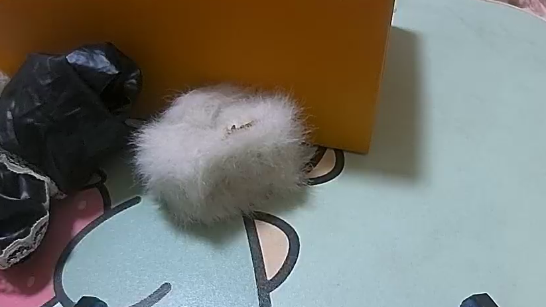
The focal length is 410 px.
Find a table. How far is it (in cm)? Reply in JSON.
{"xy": [451, 197], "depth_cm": 14.1}
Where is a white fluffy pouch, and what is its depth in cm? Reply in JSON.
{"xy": [222, 154], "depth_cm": 12.0}
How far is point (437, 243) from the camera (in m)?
0.128
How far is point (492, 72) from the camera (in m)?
0.197
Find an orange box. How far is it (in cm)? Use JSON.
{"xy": [179, 44], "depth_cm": 13.2}
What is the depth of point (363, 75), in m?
0.126
